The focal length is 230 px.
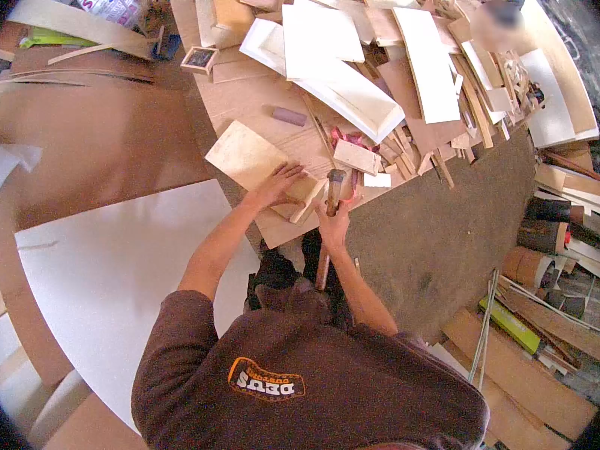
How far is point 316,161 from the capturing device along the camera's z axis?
0.685 m

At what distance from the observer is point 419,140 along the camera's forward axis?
0.697 meters

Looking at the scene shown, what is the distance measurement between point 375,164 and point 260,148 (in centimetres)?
35.7

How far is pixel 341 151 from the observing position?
679mm

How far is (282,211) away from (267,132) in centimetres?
24.7

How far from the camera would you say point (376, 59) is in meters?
0.590

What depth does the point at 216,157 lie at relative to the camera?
0.621 metres

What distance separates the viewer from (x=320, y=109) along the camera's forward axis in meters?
0.664

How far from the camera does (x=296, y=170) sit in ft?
2.109

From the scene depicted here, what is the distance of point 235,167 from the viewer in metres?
0.626

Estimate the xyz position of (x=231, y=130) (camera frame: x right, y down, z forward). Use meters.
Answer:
(-0.202, -0.277, 0.619)

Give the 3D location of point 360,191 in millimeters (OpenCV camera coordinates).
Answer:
(190, -104, 706)

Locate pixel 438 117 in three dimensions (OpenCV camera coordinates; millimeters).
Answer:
(477, -365, 626)

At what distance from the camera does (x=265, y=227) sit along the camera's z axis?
0.687m
